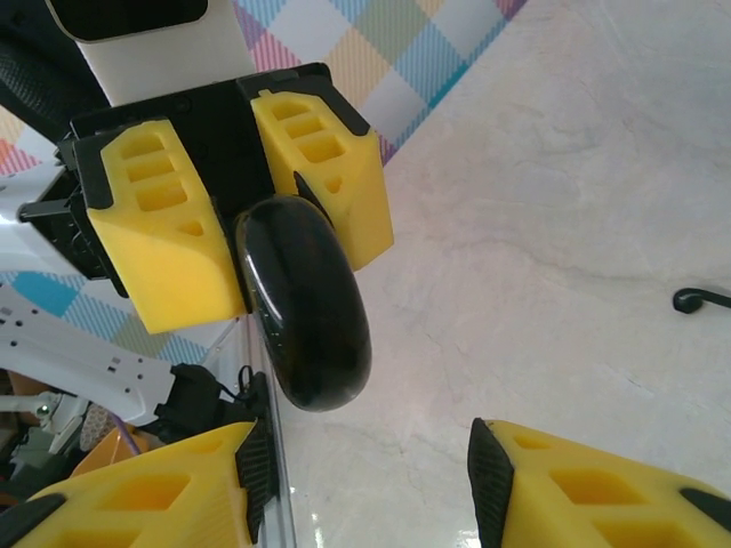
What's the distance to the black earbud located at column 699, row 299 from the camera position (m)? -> 0.277
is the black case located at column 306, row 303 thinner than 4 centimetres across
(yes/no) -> yes
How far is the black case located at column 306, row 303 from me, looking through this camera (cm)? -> 8.2
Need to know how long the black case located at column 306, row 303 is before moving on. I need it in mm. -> 45
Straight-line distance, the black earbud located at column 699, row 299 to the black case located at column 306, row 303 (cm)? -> 29.5
